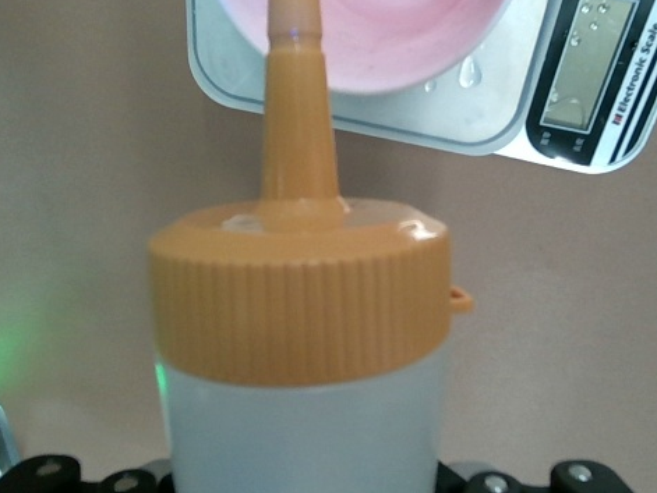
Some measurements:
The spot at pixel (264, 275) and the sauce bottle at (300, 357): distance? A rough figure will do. It comes to 14 mm.
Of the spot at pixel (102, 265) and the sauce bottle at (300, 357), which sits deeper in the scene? The spot at pixel (102, 265) is further away.
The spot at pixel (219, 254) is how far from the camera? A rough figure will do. I'd estimate 89 mm.
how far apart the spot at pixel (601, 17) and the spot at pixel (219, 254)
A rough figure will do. About 188 mm, straight-line.
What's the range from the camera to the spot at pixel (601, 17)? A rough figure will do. It's about 198 mm away.
